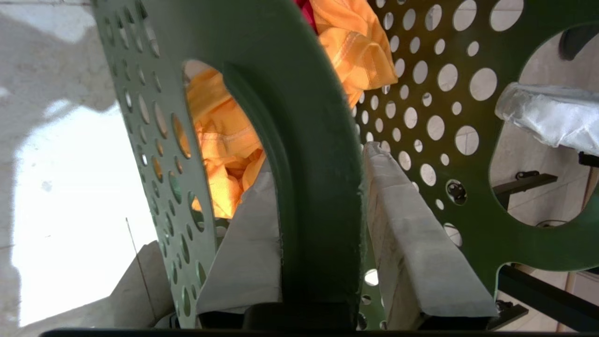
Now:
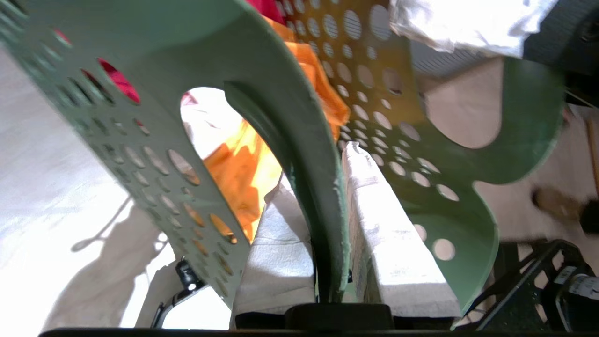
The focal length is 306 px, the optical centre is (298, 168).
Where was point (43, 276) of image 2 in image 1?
out of view
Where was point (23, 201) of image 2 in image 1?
out of view
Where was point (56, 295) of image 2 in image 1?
out of view
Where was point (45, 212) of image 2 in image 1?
out of view
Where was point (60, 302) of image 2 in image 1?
out of view
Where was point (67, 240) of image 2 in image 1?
out of view
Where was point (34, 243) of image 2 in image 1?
out of view
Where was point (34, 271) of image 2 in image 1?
out of view
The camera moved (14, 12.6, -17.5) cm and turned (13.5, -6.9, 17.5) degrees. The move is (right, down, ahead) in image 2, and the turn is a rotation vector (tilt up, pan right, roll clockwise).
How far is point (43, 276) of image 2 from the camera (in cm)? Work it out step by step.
In image 1: out of view, so can't triangulate
Depth ≈ 60.4 cm
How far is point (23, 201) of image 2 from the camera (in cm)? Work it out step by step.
In image 1: out of view, so can't triangulate
Depth ≈ 61.4 cm
